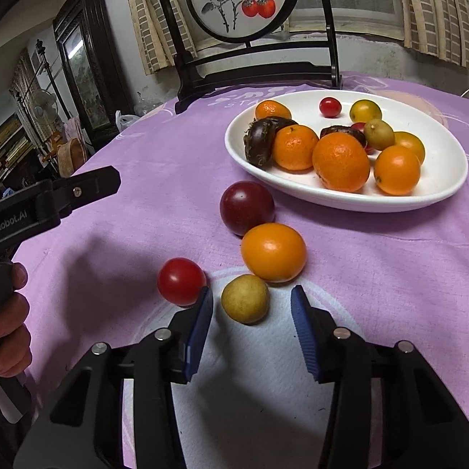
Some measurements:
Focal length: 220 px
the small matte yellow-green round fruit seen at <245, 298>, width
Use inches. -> 1.1 inches
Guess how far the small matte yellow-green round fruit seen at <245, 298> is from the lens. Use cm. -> 10.9 centimetres
